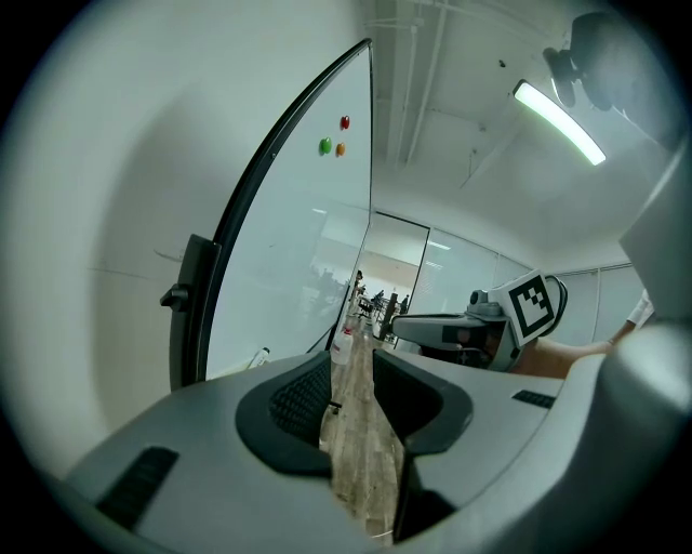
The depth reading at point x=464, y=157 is 1876 millimetres.
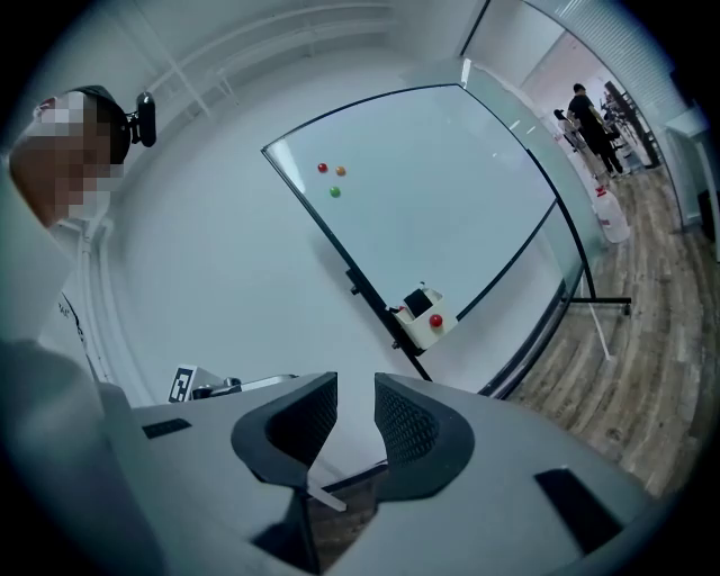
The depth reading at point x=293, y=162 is 477 millimetres.
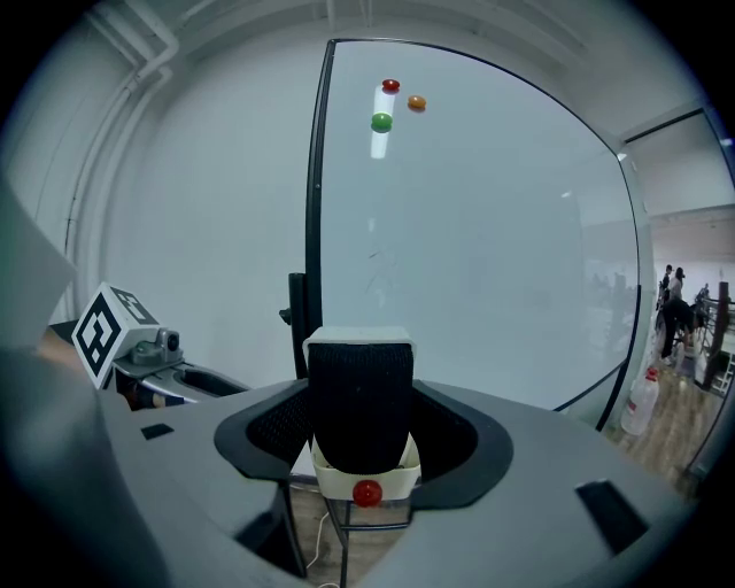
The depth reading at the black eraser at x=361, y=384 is 86 millimetres.
